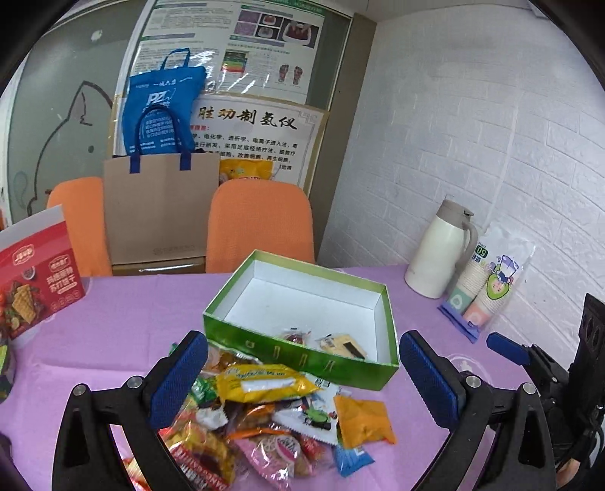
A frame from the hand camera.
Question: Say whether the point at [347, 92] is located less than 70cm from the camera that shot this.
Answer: No.

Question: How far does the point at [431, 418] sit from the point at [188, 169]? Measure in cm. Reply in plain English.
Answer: ~86.4cm

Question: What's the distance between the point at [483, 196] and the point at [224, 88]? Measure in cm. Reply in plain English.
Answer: approx 96.9cm

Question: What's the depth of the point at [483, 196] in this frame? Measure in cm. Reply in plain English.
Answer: It's roughly 46.0cm from the lens.

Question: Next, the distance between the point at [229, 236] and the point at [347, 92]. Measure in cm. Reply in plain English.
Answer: roughly 83.9cm

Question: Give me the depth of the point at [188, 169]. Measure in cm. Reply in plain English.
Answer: That's 63.0cm.

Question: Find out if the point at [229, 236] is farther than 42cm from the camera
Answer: Yes.

